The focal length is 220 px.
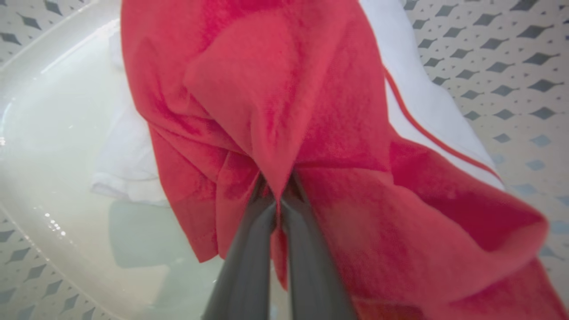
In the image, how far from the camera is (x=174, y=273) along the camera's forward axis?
145 mm

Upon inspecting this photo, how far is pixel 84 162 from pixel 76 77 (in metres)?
0.05

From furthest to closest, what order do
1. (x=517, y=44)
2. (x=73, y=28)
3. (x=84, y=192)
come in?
1. (x=84, y=192)
2. (x=73, y=28)
3. (x=517, y=44)

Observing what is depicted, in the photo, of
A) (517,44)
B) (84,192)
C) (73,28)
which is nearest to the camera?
(517,44)

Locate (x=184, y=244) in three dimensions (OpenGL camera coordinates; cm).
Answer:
(-6.8, -6.2, -14.6)

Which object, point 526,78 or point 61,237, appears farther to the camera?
point 61,237

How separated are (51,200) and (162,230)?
0.228 feet

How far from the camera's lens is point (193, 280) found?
147 mm

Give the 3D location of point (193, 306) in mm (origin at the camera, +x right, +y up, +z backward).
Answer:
(-63, -105, -145)

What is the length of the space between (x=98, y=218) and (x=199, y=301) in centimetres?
8.8

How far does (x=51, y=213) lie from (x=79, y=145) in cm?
4.5

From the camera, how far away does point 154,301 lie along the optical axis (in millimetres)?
142

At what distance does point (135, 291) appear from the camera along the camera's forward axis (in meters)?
0.14

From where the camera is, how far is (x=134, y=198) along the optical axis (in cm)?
13.8

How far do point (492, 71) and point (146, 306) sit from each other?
0.25m

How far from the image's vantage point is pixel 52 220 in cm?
12.5

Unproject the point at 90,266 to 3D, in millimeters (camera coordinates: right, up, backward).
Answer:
(-123, -71, -130)

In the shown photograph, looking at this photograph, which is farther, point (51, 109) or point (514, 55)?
point (51, 109)

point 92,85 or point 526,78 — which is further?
point 92,85

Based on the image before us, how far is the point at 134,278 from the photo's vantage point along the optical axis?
14.0 centimetres

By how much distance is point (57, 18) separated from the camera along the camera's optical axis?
0.10m

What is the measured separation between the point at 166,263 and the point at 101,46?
0.468 ft

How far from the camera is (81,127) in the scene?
129mm
